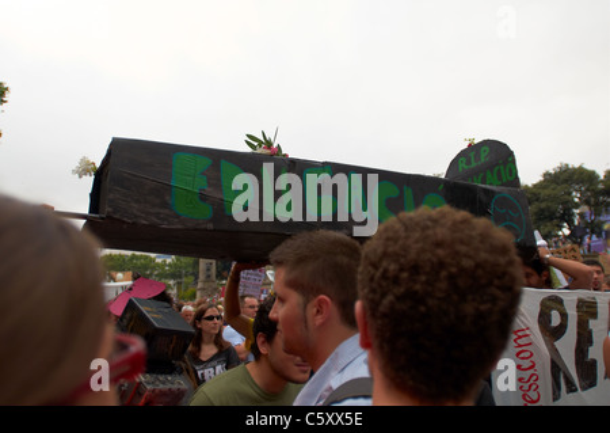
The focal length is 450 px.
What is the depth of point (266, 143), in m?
3.176
